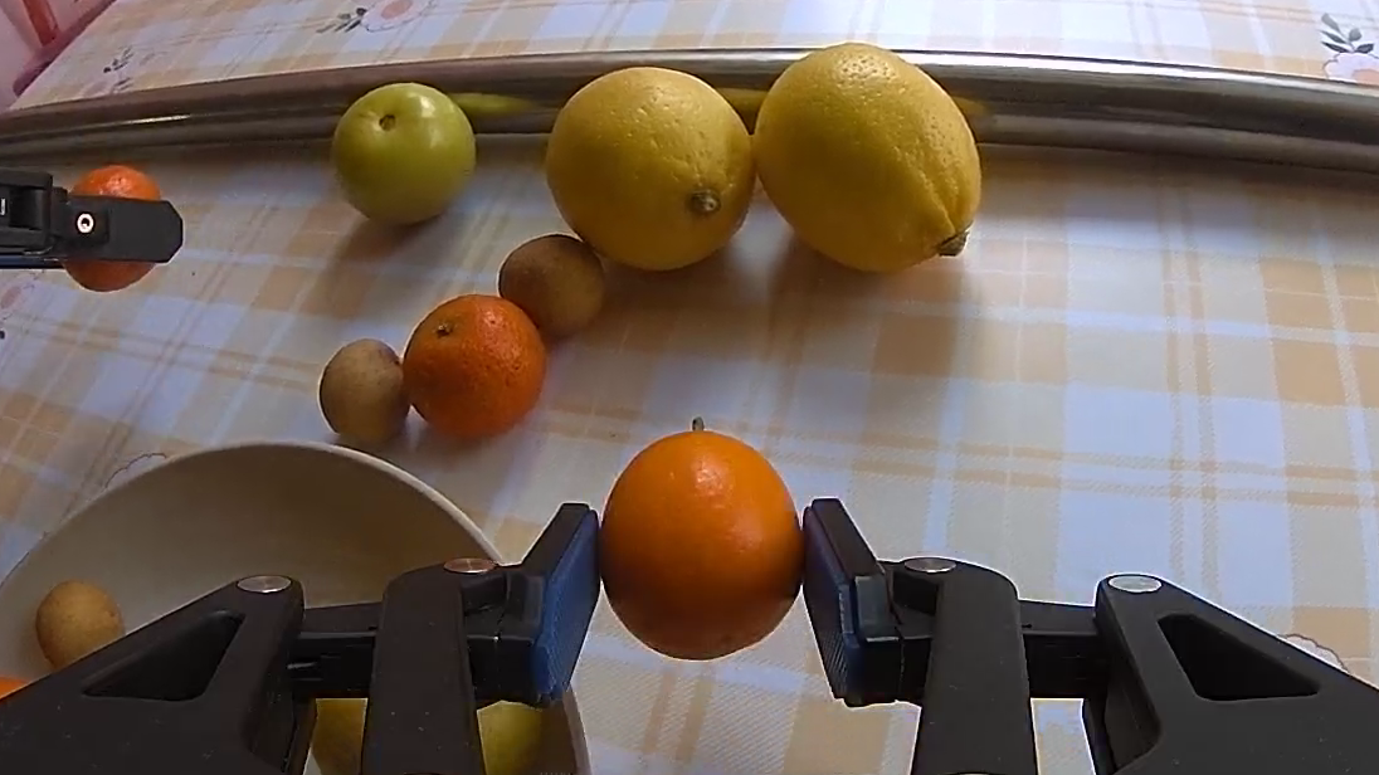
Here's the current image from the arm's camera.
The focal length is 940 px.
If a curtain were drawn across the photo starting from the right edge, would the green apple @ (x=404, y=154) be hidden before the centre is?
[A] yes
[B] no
[B]
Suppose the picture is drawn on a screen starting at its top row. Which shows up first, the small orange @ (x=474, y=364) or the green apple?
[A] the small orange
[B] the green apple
[B]
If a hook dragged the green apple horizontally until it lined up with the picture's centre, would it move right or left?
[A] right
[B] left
[A]
